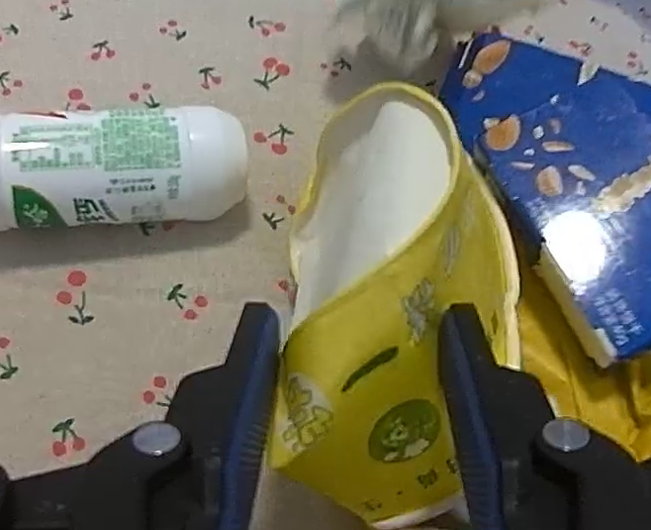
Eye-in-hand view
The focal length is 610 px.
Q1. I'm trying to tell which is farther from the camera, the surface at <570, 504> or the surface at <296, 458>.
(A) the surface at <570, 504>
(B) the surface at <296, 458>
A1. B

Q2. For this image, determine the depth of the surface at <478, 227>.
(A) 13.4 cm
(B) 7.8 cm
A2. A

Q3. How long would a straight line from the surface at <478, 227> to the surface at <516, 247> be?
(A) 18.1 cm
(B) 10.7 cm
(C) 6.3 cm
(D) 3.7 cm
A3. C

Q4. Please tell me the depth of the surface at <516, 247> as seen from the camera.
(A) 11.0 cm
(B) 57.2 cm
(C) 19.1 cm
(D) 33.0 cm
A4. C

Q5. The surface at <618, 102> is how far from the camera?
(A) 33.6 cm
(B) 10.3 cm
(C) 18.7 cm
A5. C

Q6. Estimate the distance between the camera and the surface at <69, 152>.
(A) 27.5 cm
(B) 7.1 cm
(C) 17.6 cm
(D) 11.2 cm
A6. C

Q7. Tell me the distance from the viewpoint to the surface at <36, 433>.
(A) 16.9 cm
(B) 8.9 cm
A7. A

